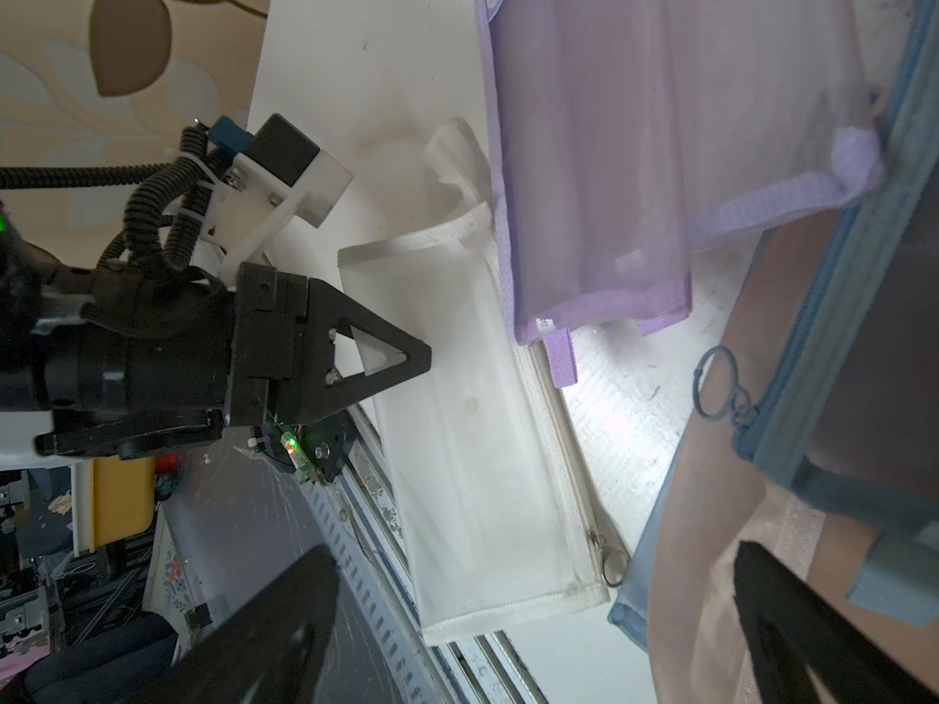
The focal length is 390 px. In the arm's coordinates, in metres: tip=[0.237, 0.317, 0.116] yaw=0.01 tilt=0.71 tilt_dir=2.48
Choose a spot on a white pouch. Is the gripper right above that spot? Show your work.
White pouch: at (485, 457)
Going straight down, the gripper lands at: (662, 449)
Offset right in the image ≈ -0.096 m
Offset up in the image ≈ -0.016 m
Image right, in the arm's axes = (cos(yaw), sin(yaw)) = (cos(0.01), sin(0.01)) = (1.000, 0.010)
Image up, in the arm's axes = (-sin(yaw), cos(yaw)) = (-0.010, 1.000)
Move = offset right * image right + offset up * image up = -0.096 * (1.000, 0.010) + (-0.016) * (-0.010, 1.000) = (-0.096, -0.017) m
Target = tip + move = (0.237, 0.317) + (-0.096, -0.017) = (0.141, 0.300) m
Distance to move = sqrt((-0.096)^2 + (-0.017)^2) = 0.097 m
Lined up (within 0.02 m)? 0.097 >= 0.02, so no
